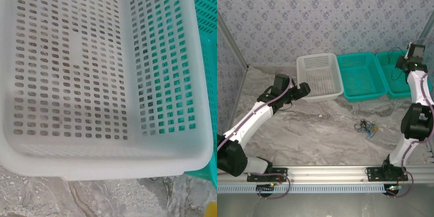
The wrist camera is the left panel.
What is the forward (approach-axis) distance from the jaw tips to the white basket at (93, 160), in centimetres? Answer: approx. 10.8 cm
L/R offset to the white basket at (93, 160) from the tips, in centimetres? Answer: 1.1 cm to the right
